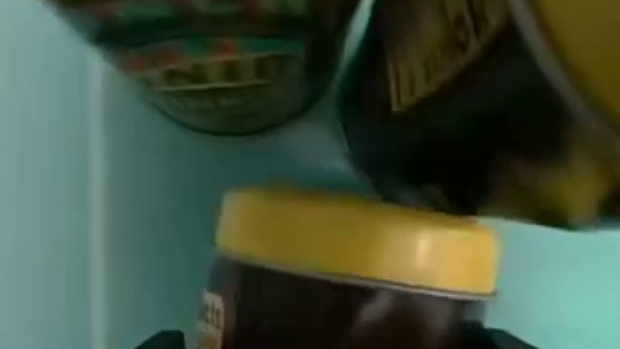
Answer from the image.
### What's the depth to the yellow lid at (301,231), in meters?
~0.084m

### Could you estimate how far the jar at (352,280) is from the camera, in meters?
~0.082m

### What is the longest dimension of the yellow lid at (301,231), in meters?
~0.041m

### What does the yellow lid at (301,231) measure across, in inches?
~0.4in

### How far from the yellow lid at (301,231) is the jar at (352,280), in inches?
~0.4in

